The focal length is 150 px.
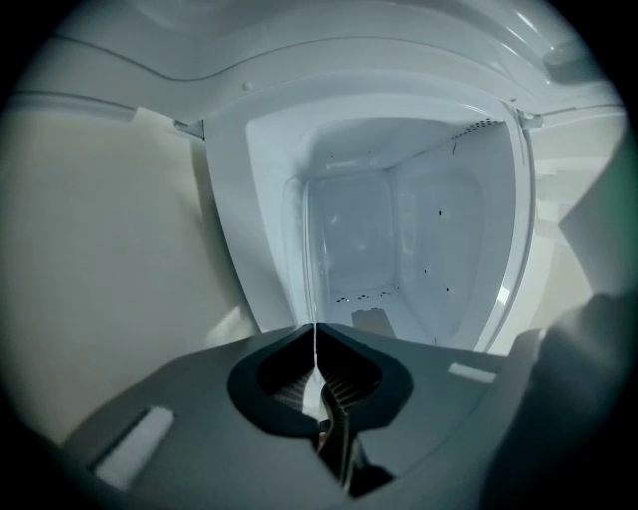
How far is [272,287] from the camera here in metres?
0.09

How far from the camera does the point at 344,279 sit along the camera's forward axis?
0.35 metres

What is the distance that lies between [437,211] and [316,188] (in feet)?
0.71

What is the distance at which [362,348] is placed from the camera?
0.07 m

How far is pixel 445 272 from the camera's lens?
18.5cm

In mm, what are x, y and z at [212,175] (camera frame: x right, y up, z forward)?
(-57, 42, 68)

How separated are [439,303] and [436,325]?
3.9cm

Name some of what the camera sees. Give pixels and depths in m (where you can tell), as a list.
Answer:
- cavity walls (399, 239): 0.305 m
- plate (315, 289)

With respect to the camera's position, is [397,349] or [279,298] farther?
[279,298]

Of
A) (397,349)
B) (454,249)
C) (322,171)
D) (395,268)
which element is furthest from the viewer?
(395,268)

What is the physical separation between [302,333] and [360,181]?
0.30 metres

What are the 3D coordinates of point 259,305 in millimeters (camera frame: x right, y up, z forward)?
(-39, -36, 95)

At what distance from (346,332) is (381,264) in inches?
11.23

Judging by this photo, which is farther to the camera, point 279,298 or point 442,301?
point 442,301

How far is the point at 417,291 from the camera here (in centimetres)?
26.2

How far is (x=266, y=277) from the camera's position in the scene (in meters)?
0.09

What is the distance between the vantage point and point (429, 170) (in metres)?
0.17

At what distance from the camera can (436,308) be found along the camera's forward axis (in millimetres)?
204
